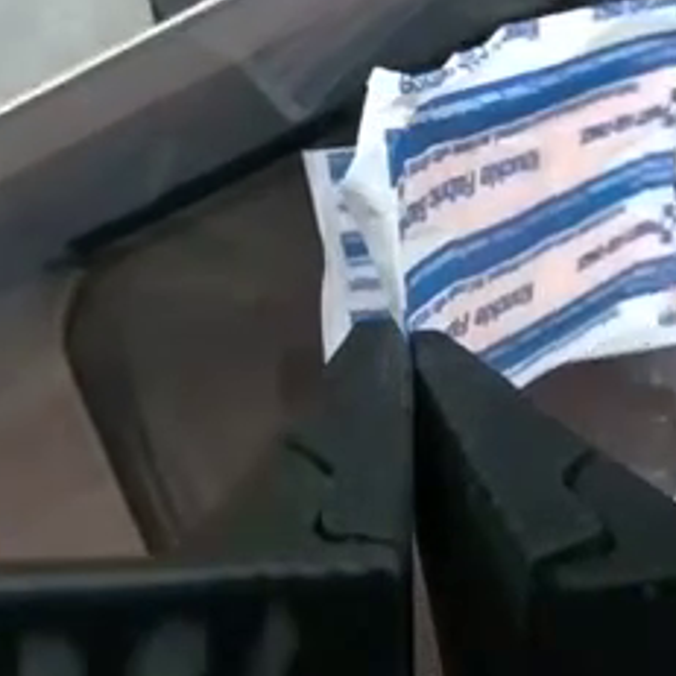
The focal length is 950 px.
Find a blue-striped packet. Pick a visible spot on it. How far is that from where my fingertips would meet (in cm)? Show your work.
Where the fingertips would meet: at (417, 369), depth ≈ 11.0 cm
Blue-striped packet: at (545, 250), depth ≈ 15.1 cm
Ahead = object depth − fingertip depth = 15.1 − 11.0 = 4.1 cm
Right of the fingertips ≈ 2.4 cm
Down from the fingertips ≈ -1.2 cm
Straight-line distance = √(ahead² + right² + down²) = √(4.1² + 2.4² + (-1.2)²) = 4.9 cm
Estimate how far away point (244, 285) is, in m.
0.23
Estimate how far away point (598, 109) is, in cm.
15.6
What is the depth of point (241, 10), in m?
0.17
